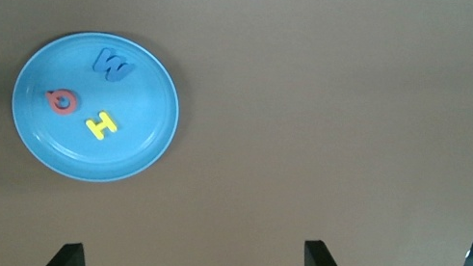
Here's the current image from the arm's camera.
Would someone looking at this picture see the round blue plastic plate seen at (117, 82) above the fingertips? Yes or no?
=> yes
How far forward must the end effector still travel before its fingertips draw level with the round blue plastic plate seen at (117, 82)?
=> 31.6cm
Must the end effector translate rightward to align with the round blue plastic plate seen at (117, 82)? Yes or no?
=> no
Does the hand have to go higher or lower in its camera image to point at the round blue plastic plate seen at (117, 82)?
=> up
